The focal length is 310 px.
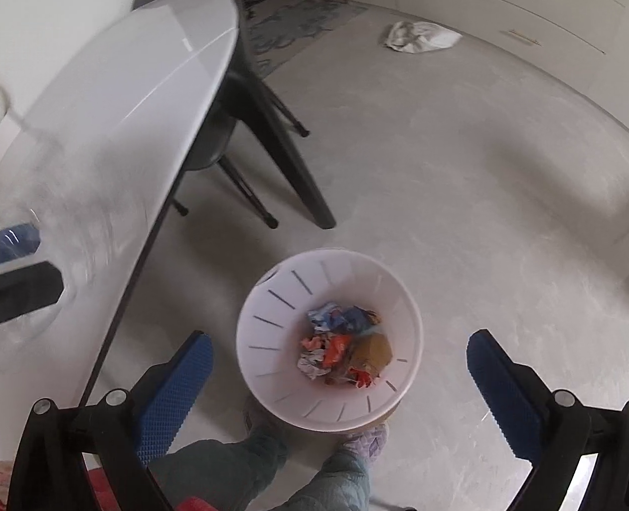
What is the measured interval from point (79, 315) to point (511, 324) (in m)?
1.010

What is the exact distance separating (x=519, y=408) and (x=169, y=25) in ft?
2.306

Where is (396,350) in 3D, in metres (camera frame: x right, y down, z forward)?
(0.141, 0.167, 0.510)

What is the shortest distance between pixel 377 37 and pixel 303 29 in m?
0.499

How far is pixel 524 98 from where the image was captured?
3.425 feet

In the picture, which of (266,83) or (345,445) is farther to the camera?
(266,83)

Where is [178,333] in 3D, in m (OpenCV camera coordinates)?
(-0.506, 0.286, 1.036)

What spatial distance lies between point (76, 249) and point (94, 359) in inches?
4.90

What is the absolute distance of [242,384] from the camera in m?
0.924

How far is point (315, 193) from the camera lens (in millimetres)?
829

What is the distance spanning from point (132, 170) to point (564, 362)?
3.766 feet

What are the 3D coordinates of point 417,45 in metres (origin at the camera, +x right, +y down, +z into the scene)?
(0.504, -1.069, 1.238)

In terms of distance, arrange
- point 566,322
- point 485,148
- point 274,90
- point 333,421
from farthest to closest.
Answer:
point 274,90 > point 485,148 > point 566,322 > point 333,421

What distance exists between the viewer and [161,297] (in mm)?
1102

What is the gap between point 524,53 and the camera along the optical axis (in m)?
1.056

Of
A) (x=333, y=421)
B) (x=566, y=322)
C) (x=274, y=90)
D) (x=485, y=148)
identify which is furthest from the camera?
(x=274, y=90)

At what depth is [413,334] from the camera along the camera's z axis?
0.392 meters

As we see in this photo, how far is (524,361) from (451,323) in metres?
0.275

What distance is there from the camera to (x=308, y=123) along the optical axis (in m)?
1.227

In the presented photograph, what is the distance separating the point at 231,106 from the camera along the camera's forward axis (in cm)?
50.6

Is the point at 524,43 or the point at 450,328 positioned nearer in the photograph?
the point at 450,328

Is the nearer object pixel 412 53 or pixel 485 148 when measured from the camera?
pixel 485 148

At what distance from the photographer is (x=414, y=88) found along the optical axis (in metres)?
1.180
